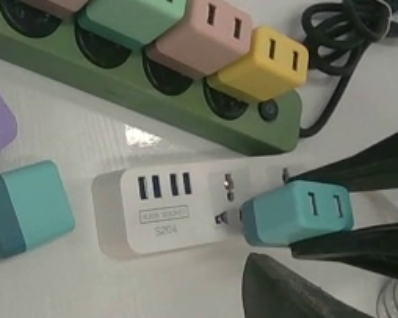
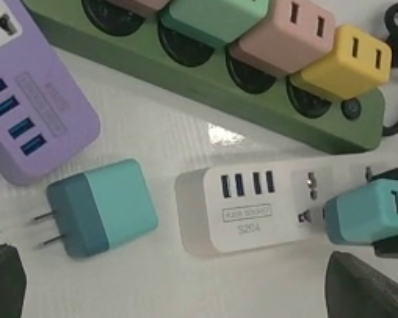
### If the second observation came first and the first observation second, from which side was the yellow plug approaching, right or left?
right

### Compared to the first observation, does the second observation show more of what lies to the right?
no

